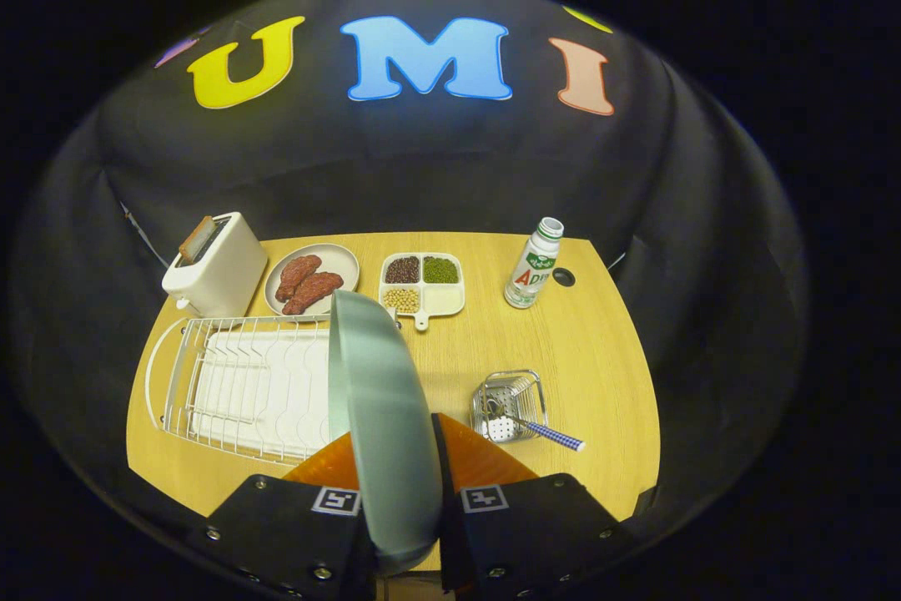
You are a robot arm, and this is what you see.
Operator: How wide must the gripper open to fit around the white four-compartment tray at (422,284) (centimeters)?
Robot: Around 16 centimeters.
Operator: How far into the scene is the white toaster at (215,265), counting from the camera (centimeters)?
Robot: Around 37 centimeters.
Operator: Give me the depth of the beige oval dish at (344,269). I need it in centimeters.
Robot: Around 53 centimeters.
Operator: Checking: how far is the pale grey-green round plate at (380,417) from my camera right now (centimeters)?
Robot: Around 8 centimeters.
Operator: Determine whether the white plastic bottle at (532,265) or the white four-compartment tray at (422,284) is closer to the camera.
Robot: The white plastic bottle.
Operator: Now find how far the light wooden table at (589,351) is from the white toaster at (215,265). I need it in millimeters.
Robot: Around 685 millimeters.
